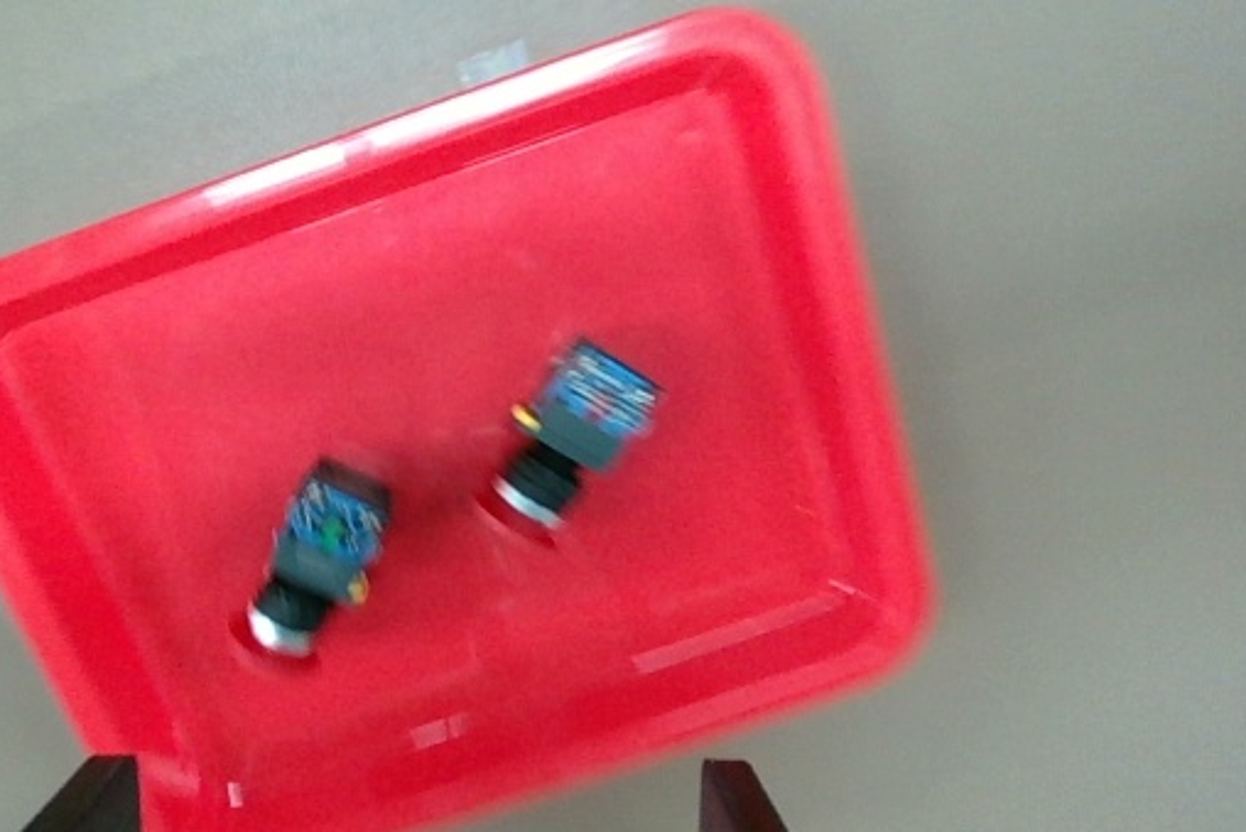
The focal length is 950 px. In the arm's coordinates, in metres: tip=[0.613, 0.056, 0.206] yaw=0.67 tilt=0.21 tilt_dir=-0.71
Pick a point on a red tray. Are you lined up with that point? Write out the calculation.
Red tray: at (123, 391)
Spot straight below the gripper: (433, 419)
Gap right in the image ≈ -0.117 m
Gap up in the image ≈ 0.015 m
Image right, in the arm's axes = (cos(yaw), sin(yaw)) = (cos(0.67), sin(0.67)) = (0.784, 0.621)
Image up, in the arm's axes = (-sin(yaw), cos(yaw)) = (-0.621, 0.784)
Move = gap right · image right + gap up · image up = -0.117 · (0.784, 0.621) + 0.015 · (-0.621, 0.784) = (-0.101, -0.061) m
New position = tip + move = (0.613, 0.056) + (-0.101, -0.061) = (0.512, -0.005) m
Length of the move = √((-0.101)² + (-0.061)²) = 0.118 m
Lined up (within 0.02 m)? 0.118 ≥ 0.02, so no
